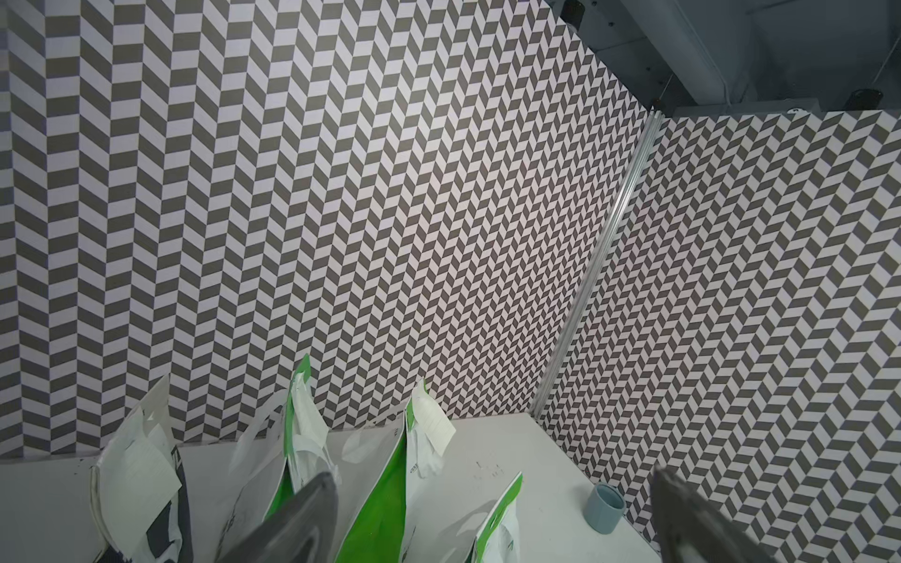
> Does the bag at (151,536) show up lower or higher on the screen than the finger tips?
In the photo, the bag at (151,536) appears lower than the finger tips.
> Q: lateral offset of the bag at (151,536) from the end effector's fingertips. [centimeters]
32.0 cm to the left to line up with the bag at (151,536).
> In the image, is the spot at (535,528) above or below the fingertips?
The spot at (535,528) appears below the fingertips in the image.
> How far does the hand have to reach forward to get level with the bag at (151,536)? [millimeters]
Looks like 116 mm.
